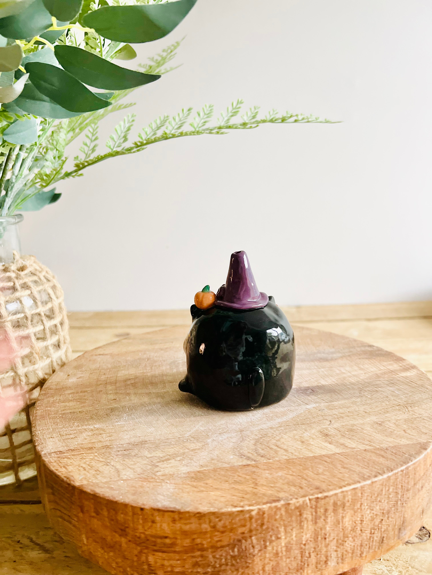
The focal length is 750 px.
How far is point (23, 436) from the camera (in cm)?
61.4
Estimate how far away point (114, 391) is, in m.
0.605
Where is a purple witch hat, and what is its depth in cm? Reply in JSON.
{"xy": [240, 286], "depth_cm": 57.4}
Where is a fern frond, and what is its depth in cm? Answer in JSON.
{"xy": [202, 130], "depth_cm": 57.4}
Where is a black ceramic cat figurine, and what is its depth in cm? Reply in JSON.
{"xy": [238, 344], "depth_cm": 55.5}
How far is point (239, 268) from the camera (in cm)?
57.4
